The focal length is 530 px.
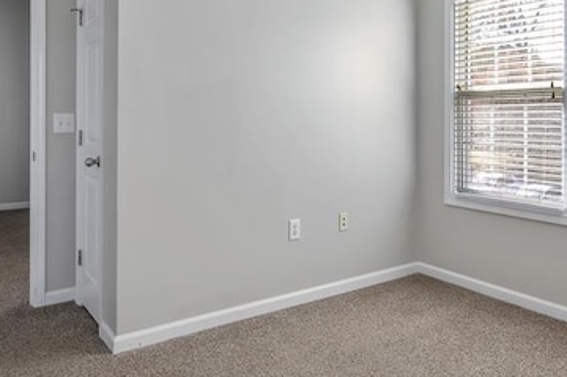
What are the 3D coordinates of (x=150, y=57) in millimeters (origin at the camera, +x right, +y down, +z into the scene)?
(-662, -654, 2612)

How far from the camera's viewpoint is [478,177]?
11.4ft

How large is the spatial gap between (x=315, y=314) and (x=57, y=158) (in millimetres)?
1819

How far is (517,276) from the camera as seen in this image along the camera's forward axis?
128 inches

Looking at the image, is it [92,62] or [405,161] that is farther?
[405,161]

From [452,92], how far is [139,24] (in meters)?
2.12

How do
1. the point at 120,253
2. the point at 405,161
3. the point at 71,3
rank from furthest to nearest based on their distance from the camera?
the point at 405,161 > the point at 71,3 > the point at 120,253

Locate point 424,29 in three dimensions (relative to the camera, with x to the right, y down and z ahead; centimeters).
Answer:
(102, -115, 371)

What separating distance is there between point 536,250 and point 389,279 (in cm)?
101

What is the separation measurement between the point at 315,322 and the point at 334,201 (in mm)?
786

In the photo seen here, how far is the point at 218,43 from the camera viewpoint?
282cm

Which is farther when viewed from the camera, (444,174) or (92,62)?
(444,174)

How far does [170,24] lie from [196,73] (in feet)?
0.91

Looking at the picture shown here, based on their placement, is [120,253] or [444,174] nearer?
[120,253]

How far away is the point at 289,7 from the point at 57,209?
187 cm

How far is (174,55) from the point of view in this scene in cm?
269

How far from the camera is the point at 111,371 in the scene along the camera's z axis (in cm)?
248

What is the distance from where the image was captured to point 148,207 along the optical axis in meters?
2.69

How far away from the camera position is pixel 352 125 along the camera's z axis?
11.4ft

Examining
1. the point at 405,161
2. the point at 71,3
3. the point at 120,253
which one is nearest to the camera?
the point at 120,253

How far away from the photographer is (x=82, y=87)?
3.18m

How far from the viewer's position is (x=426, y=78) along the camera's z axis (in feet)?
12.3

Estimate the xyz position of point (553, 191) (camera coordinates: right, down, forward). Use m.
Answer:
(1.56, 0.01, 3.05)
